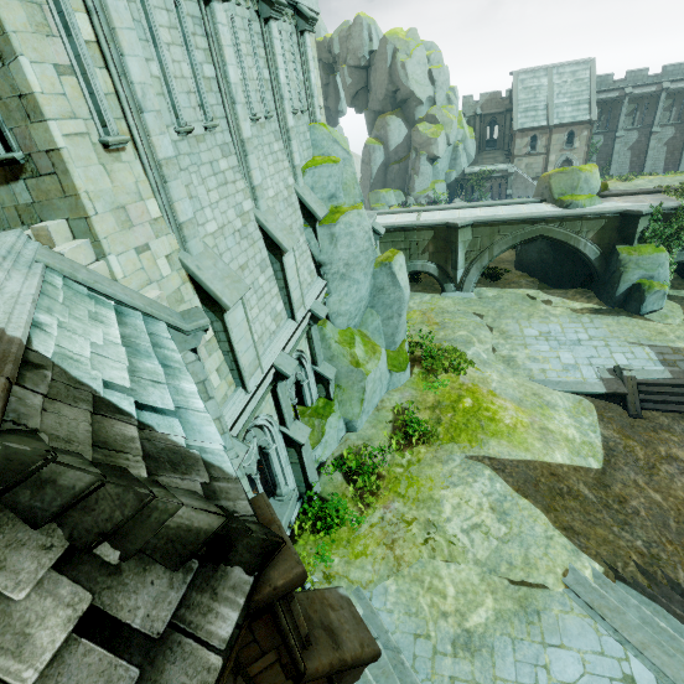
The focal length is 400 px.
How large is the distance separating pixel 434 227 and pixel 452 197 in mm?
31808

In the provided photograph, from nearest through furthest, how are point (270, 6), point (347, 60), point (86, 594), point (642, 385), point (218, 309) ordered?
point (86, 594) < point (218, 309) < point (270, 6) < point (642, 385) < point (347, 60)

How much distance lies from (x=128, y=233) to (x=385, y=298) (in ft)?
37.3

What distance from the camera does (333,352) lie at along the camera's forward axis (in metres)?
15.0

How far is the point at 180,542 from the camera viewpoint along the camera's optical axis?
7.75 feet

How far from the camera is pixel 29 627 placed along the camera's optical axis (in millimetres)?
1797

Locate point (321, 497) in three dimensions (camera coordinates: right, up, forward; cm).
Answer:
(-72, -533, 1357)

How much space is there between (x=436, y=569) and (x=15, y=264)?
1228 centimetres

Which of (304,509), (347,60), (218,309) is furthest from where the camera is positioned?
(347,60)

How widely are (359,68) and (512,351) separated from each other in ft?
160

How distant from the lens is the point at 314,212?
43.7ft

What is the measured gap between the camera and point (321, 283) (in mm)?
14392

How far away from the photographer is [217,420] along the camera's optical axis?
24.3ft

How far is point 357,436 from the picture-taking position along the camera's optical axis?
15.4m

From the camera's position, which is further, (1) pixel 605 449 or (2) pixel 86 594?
(1) pixel 605 449

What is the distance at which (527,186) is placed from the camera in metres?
48.7

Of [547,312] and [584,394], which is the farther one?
[547,312]

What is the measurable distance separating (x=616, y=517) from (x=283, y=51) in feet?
60.4

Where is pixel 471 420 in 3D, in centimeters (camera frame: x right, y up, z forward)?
(495, -301, 1530)

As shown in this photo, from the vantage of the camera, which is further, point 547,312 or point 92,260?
point 547,312

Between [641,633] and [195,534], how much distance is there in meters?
12.4

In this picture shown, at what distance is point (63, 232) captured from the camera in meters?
5.96

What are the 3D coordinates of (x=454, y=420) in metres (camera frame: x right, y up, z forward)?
(4.32, -3.04, 15.43)
